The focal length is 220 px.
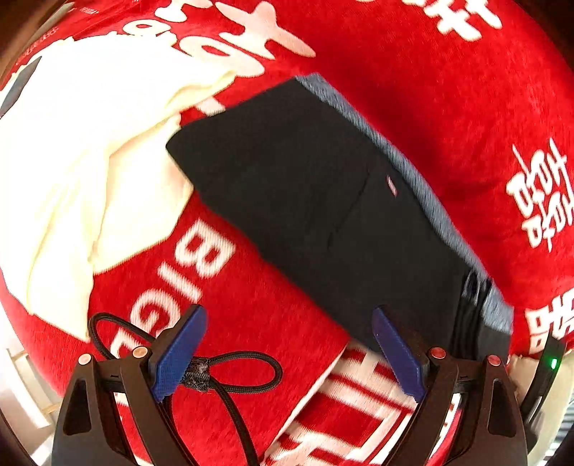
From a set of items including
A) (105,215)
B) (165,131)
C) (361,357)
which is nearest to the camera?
(105,215)

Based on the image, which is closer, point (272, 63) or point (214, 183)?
point (214, 183)

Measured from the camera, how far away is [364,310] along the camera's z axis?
171 mm

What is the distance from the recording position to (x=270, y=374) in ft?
0.51

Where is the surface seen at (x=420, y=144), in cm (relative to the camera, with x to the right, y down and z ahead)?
(17.2, -13.0, 23.4)

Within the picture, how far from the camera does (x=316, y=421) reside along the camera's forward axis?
0.16 m

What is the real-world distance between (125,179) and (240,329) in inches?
5.55

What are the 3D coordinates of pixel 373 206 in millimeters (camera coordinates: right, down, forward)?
(80, -36, 199)

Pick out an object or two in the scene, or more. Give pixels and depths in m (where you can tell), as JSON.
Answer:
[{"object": "white cloth", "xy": [90, 143]}, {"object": "blanket", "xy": [448, 90], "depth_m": 0.157}, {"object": "folded black pants", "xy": [323, 201], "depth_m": 0.174}]

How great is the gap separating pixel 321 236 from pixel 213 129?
4.49 inches

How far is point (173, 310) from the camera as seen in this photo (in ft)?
0.43

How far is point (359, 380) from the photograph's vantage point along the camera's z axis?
185mm

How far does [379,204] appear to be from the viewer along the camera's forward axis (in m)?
0.20

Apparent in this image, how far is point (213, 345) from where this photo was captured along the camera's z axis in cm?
14.0

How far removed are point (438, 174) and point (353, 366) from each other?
0.878 ft

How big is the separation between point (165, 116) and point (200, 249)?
0.12 meters

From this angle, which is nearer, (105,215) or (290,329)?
(105,215)

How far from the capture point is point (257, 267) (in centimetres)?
16.0
